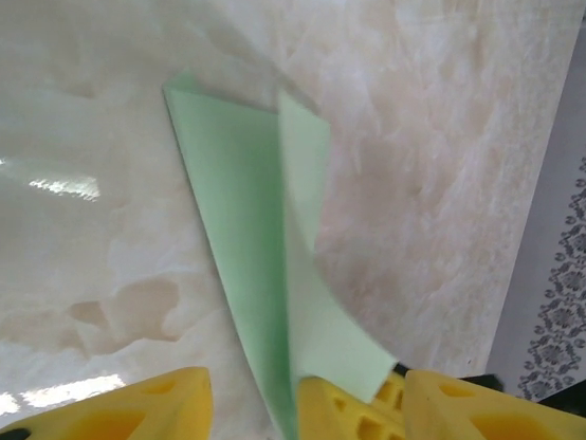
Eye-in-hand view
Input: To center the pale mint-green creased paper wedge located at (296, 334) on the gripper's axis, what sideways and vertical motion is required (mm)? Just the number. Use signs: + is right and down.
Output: [-5, 35]
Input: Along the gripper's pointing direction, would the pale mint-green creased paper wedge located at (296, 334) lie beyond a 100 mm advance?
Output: Nope.
